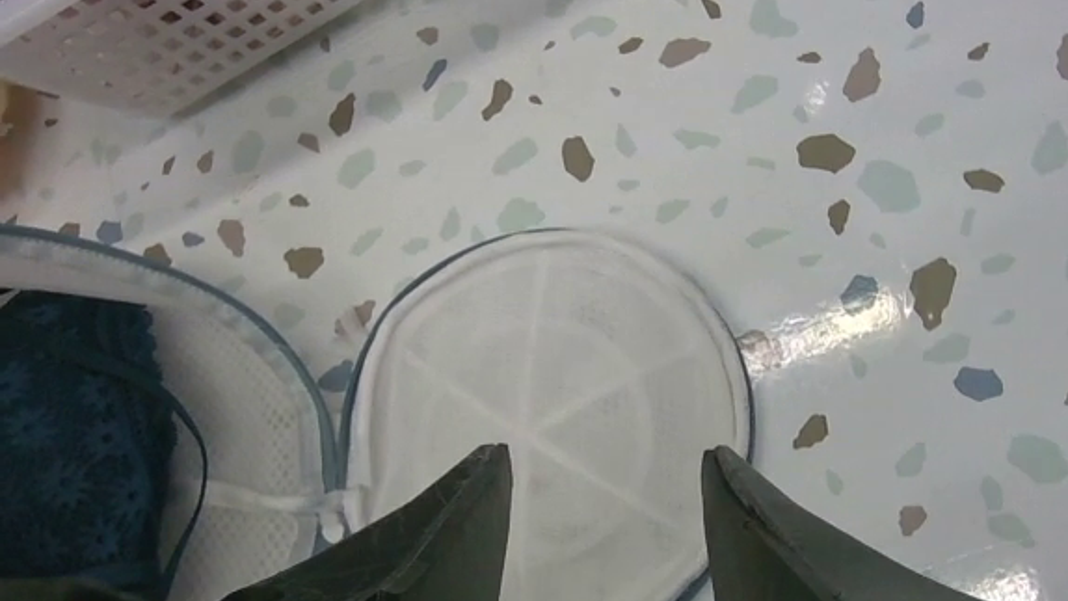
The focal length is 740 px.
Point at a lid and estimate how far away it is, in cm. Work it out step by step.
Position in the image: (560, 345)
Endpoints: (417, 283), (693, 578)
Size in pixels = sqrt((693 - 417)^2 + (578 - 283)^2) = 404 px
Real size ≈ 15.7 cm
Distance from the camera = focal length * real size / size in pixels = 740 * 15.7 / 404 = 28.8 cm
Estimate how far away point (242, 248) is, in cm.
32.7
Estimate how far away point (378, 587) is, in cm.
8.0
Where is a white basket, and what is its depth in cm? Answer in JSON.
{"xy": [162, 10], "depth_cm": 27.1}
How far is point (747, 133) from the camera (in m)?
0.288
